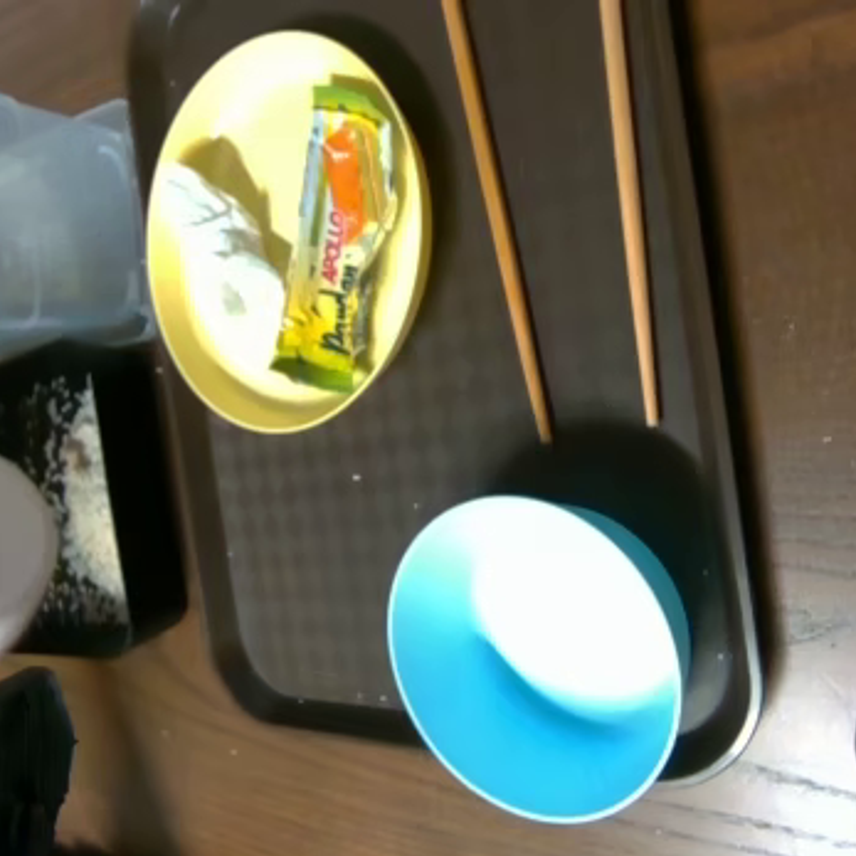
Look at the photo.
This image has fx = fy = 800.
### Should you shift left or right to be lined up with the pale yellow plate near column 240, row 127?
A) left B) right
A

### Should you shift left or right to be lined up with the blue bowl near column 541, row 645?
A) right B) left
A

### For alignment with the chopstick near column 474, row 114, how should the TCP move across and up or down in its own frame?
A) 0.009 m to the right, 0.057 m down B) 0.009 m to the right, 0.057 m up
B

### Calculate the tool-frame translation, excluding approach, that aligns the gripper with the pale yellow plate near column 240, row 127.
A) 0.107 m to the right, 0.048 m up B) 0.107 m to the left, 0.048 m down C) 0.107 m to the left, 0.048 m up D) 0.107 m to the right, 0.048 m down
C

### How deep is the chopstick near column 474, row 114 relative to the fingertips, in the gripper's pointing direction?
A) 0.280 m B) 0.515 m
A

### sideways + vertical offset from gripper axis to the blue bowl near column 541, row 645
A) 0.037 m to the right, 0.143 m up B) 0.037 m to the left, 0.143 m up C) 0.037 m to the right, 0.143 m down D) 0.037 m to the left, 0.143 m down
C

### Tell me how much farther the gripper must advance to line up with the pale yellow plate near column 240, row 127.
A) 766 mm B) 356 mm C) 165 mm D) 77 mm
B

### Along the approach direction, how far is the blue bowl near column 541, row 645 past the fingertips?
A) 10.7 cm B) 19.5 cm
B

